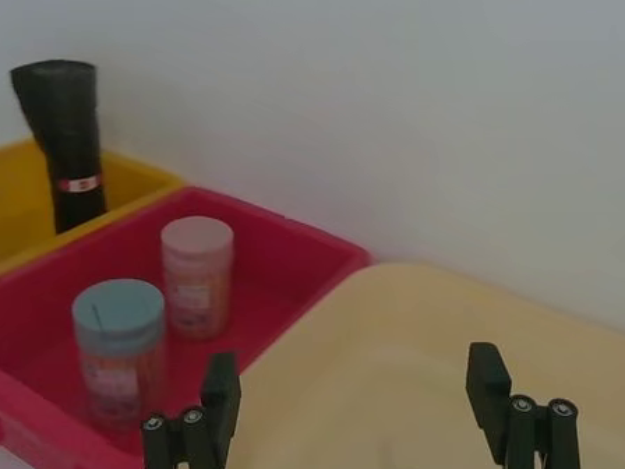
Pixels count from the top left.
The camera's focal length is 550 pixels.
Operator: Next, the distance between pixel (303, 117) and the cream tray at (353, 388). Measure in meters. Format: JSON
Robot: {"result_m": 0.199}
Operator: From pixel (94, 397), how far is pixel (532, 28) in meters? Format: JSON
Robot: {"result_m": 0.330}
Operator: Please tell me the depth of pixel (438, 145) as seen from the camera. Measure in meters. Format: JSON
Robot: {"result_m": 0.368}
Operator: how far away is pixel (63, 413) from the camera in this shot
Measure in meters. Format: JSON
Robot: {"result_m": 0.259}
